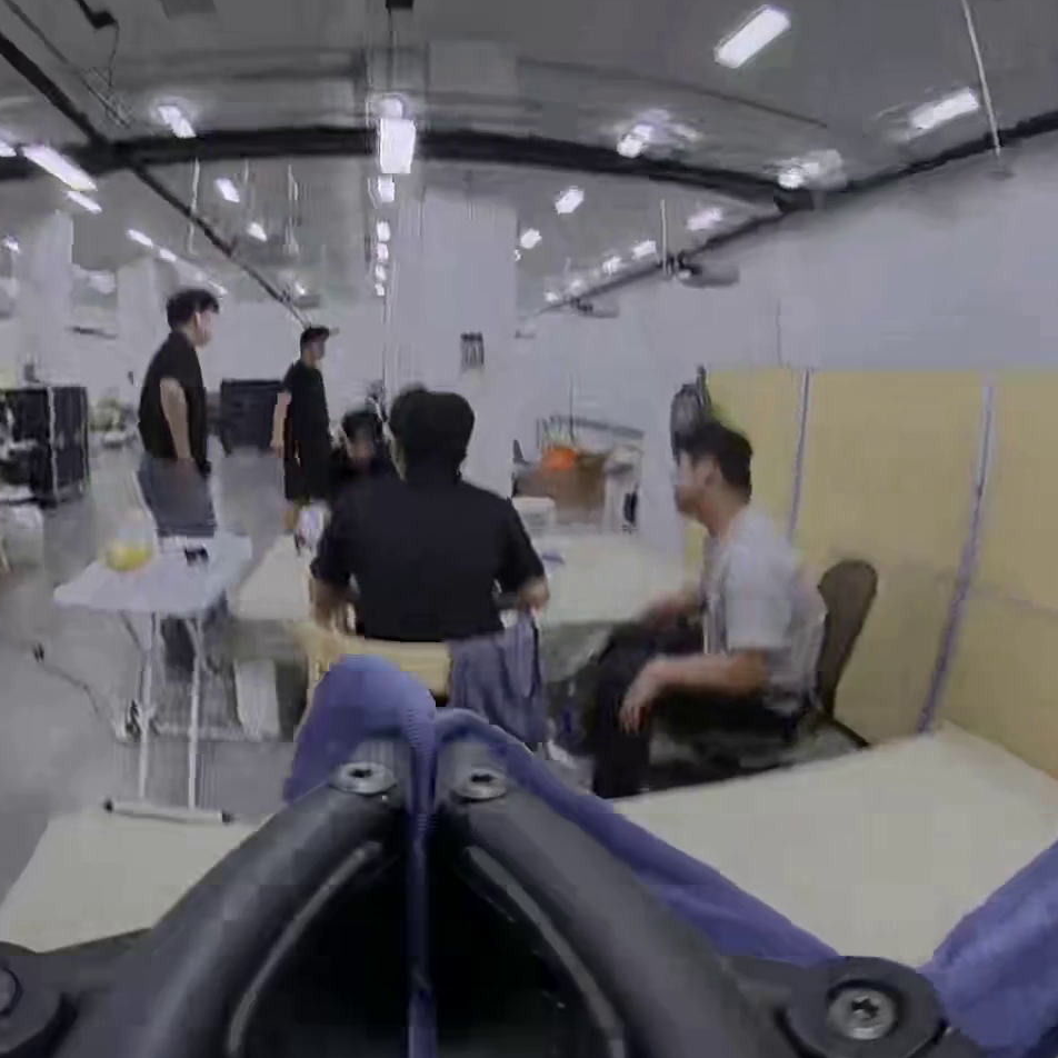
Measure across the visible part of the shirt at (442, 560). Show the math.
Real size ~ 54.3 cm
Edges: (316, 558), (540, 562)
Size in pixels = sqrt((540 - 316)**2 + (562 - 558)**2) = 224 px
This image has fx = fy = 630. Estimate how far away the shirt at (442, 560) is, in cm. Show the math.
Distance = focal length * real size / size in pixels = 630 * 54.3 / 224 = 152.7 cm
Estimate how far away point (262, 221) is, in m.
7.331
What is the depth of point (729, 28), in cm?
531.0
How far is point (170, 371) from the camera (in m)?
2.302
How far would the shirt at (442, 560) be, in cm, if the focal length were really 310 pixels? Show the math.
Distance = focal length * real size / size in pixels = 310 * 54.3 / 224 = 75.1 cm
